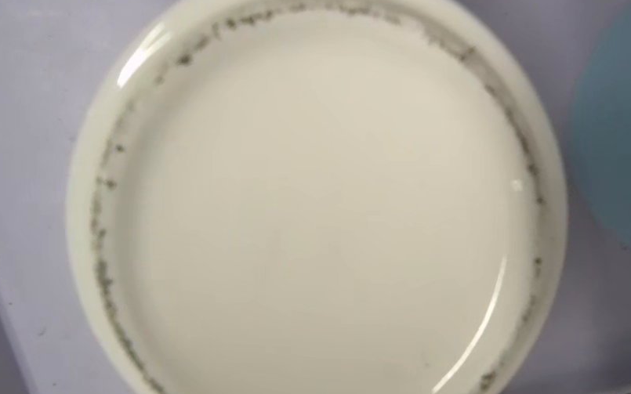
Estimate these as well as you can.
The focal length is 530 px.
**Question:** Would pixel [96, 309] be farther from the viewpoint than pixel [10, 276]?
**Answer:** nope

**Question:** Depth of the cream mug at [315, 207] from the viewer (m)? Leave out the unit.
**Answer:** 0.085

**Question:** How far away from the viewer does pixel [254, 138] sit (m)? Leave out the unit.
**Answer:** 0.084

**Question:** Distance of pixel [146, 348] from the lens (m)? Leave out the unit.
**Answer:** 0.088

